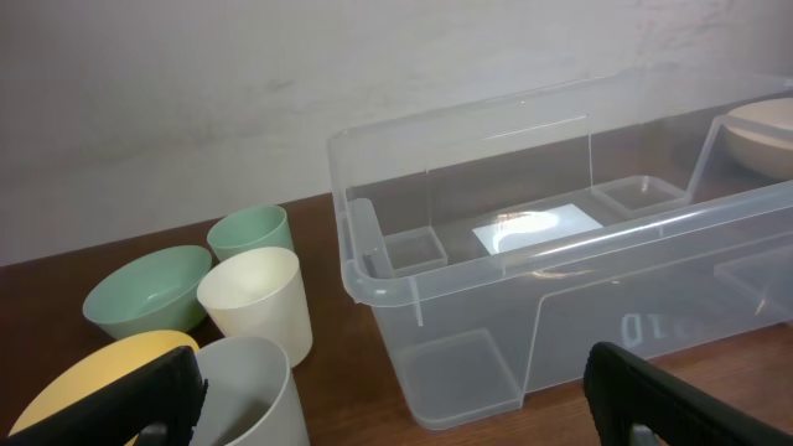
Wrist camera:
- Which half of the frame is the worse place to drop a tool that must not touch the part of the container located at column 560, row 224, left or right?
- Right.
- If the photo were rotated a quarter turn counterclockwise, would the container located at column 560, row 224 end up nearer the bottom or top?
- Top.
